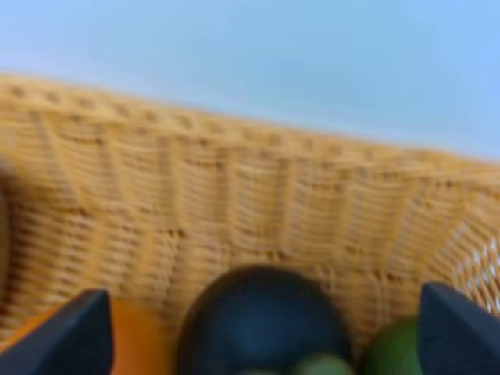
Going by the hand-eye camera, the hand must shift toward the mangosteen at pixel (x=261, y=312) down.
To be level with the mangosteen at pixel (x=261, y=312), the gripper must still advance 3.9 cm.
